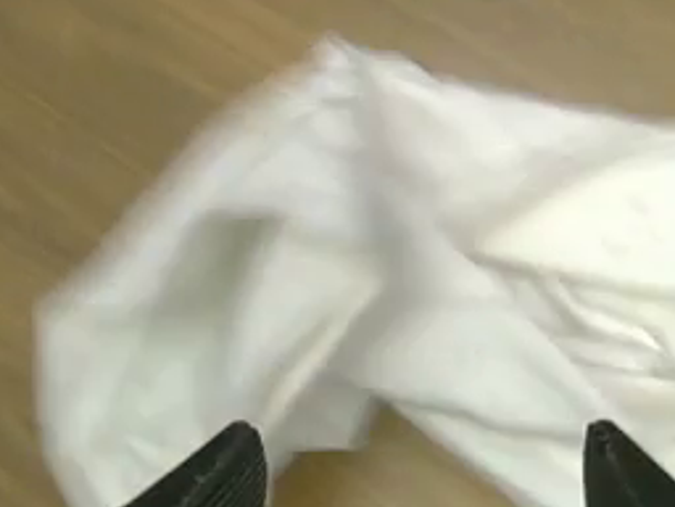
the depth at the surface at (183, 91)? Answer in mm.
Roughly 430 mm from the viewpoint.
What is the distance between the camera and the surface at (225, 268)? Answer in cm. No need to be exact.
I'd say 41 cm.
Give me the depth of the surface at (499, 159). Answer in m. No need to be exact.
Maybe 0.37 m.
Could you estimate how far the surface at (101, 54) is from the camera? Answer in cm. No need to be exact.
44 cm, roughly.
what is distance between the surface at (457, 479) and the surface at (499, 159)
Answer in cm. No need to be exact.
About 12 cm apart.
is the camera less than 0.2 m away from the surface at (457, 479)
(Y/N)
N.
